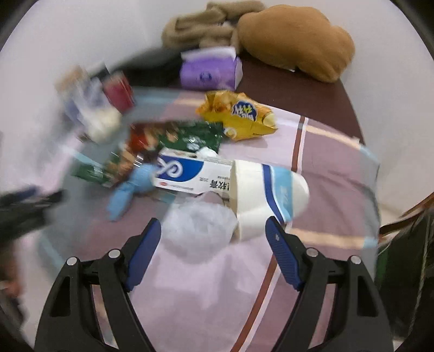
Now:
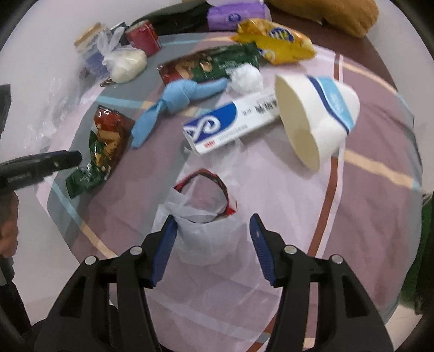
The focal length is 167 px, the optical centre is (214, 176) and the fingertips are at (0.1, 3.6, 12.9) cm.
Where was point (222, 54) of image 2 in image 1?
[188, 128]
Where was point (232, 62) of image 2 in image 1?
[195, 137]
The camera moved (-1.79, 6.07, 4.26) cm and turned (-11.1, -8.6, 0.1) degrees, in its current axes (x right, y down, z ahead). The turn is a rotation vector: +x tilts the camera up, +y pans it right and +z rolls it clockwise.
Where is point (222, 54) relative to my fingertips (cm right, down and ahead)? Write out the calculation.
In image 1: (188, 128)
Lens distortion: too large to triangulate
Depth by eye ~ 18.8 cm
Right of the camera ~ 1.0 cm
Down from the camera ~ -17.1 cm
Offset = (right, down, depth) - fingertips = (1.0, -17.1, 18.8) - (0.1, 3.6, 12.9) = (0.9, -20.7, 5.9) cm
If I closed now, would that point be between the fingertips? no
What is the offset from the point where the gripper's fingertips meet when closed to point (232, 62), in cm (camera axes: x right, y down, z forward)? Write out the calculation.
In image 1: (195, 137)
Lens distortion: too large to triangulate
Depth by eye ~ 19.6 cm
Right of the camera ~ 2.4 cm
Down from the camera ~ -16.1 cm
Offset = (right, down, depth) - fingertips = (2.4, -16.1, 19.6) - (0.1, 3.6, 12.9) = (2.3, -19.7, 6.7) cm
If I closed now, would that point be between the fingertips? no
